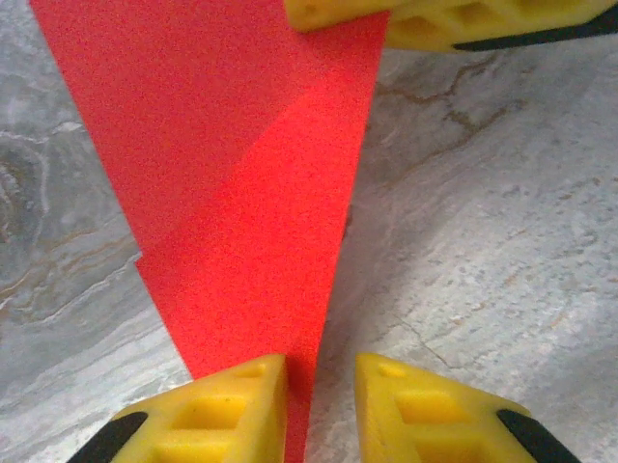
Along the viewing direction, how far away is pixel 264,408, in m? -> 0.065 m.
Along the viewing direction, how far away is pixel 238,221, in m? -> 0.114 m.
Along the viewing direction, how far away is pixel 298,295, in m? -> 0.108 m.
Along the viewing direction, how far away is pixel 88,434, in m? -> 0.119 m.
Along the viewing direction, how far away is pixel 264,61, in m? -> 0.108 m.
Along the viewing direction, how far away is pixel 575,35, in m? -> 0.061 m.
